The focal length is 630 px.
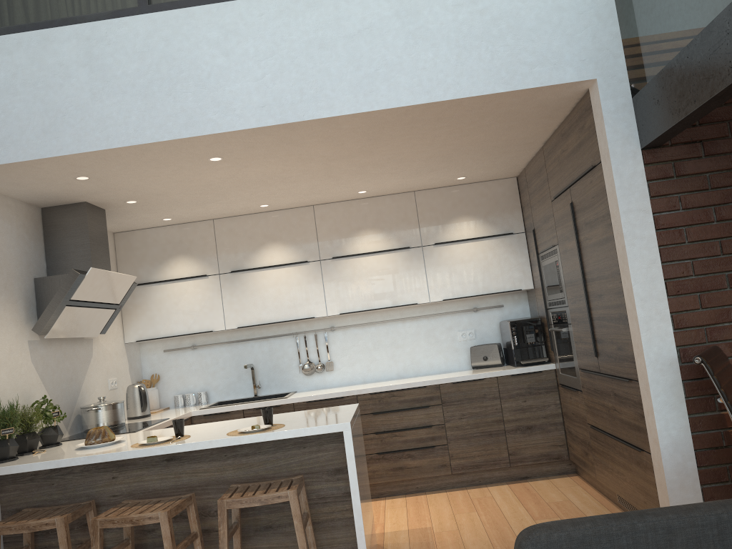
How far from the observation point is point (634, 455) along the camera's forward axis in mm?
3425

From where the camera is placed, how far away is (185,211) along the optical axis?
16.3 ft

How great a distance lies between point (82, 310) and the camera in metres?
4.24

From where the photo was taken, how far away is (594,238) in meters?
3.59

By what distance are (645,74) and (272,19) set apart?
6.27 feet

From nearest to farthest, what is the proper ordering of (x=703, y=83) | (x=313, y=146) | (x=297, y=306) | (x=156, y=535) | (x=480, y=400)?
1. (x=703, y=83)
2. (x=156, y=535)
3. (x=313, y=146)
4. (x=480, y=400)
5. (x=297, y=306)

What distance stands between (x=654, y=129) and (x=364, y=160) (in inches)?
71.2

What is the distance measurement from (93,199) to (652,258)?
11.4 ft

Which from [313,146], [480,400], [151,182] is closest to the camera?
[313,146]

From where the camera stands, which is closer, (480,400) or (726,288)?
(726,288)

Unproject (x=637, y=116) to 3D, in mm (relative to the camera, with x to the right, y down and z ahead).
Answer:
(1361, -789, 3172)

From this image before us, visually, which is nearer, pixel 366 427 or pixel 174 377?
pixel 366 427

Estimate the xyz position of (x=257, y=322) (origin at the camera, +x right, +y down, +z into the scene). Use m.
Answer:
(-0.90, 0.40, 5.29)

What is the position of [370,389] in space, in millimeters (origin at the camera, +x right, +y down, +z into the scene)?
(36, 897, 4923)

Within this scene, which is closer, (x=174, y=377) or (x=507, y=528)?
(x=507, y=528)

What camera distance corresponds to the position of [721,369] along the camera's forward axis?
2.82m

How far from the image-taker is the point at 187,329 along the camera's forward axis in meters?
5.31

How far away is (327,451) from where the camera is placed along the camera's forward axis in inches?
132

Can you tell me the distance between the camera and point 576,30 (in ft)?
10.7

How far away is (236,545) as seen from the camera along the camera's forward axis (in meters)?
3.20

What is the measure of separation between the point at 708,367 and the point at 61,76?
3.45 metres

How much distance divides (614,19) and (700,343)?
1.69 m

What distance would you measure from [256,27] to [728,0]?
2173 millimetres
